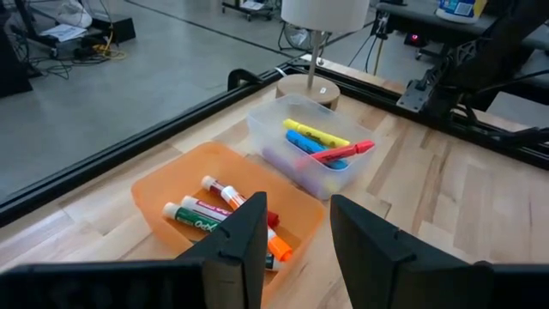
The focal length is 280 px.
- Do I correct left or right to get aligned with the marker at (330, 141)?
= right
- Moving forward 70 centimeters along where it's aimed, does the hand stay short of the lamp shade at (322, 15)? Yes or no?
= no
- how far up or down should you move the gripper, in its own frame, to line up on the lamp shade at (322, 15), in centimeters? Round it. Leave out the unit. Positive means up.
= 12
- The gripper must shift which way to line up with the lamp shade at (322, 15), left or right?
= right
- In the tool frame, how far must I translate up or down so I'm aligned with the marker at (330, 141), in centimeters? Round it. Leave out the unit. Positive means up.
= -8
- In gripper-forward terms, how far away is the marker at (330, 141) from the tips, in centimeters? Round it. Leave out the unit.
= 35
